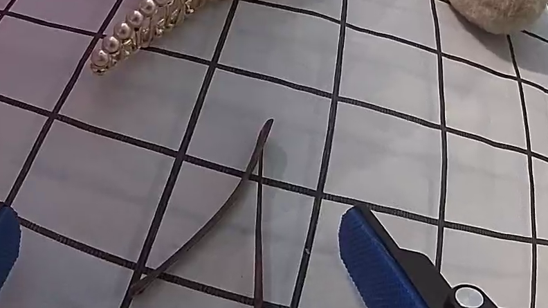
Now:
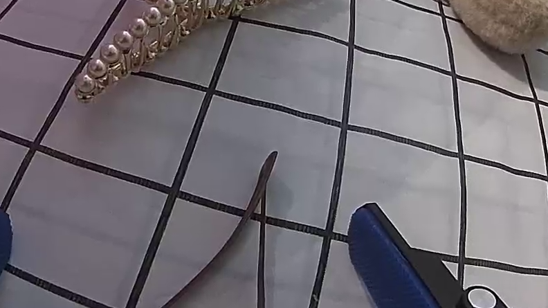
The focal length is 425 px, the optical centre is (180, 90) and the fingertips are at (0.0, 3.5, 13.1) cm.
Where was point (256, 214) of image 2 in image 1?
[254, 176]
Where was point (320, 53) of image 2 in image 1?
[313, 30]
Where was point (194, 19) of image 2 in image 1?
out of view
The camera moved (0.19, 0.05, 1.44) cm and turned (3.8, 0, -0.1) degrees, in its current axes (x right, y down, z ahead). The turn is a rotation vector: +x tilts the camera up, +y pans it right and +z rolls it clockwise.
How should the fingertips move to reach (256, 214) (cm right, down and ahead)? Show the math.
Match in image 1: (254, 176)
Lens distortion: small
Corrected for the turn = (254, 176) rotated by (-3.8, 0, 0.1) degrees = (255, 206)
Shift in y = 206 - 214 = -8 px, too small to triangulate
Depth ≈ 11.8 cm
Right of the camera ≈ 2.2 cm
Down from the camera ≈ 3.6 cm
From the fingertips = (right, down, depth) - fingertips = (2.2, 3.6, 11.8) - (0.0, 3.5, 13.1) = (2.2, 0.1, -1.3) cm
Between the fingers? maybe
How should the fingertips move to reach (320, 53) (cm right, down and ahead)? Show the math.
Match in image 1: (313, 30)
Lens distortion: small
Corrected for the turn = (313, 30) rotated by (-3.8, 0, 0.1) degrees = (312, 59)
Shift in x = 312 - 320 = -8 px, too small to triangulate
Depth ≈ 15.5 cm
Right of the camera ≈ 5.3 cm
Down from the camera ≈ -1.4 cm
From the fingertips = (right, down, depth) - fingertips = (5.3, -1.4, 15.5) - (0.0, 3.5, 13.1) = (5.3, -4.9, 2.4) cm
Between the fingers? no
